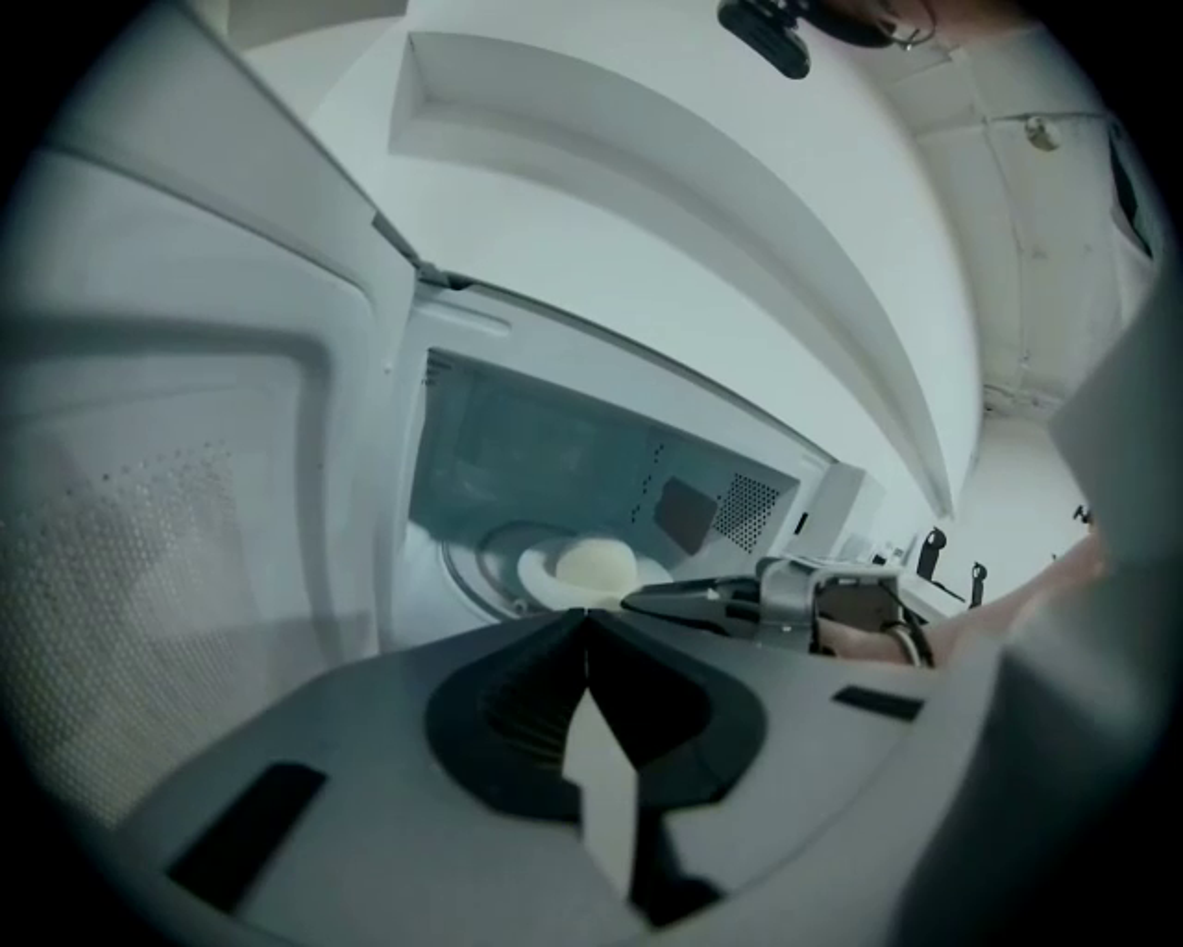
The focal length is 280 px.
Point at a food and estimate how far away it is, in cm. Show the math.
Pixel: (597, 565)
Endpoints: (591, 590), (610, 538)
Size in pixels = sqrt((610 - 591)**2 + (590 - 538)**2) = 55 px
True size ~ 5.2 cm
Distance = focal length * true size / size in pixels = 280 * 5.2 / 55 = 26.5 cm
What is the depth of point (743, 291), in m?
0.490
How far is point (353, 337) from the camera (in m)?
0.067
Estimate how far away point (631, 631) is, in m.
0.085
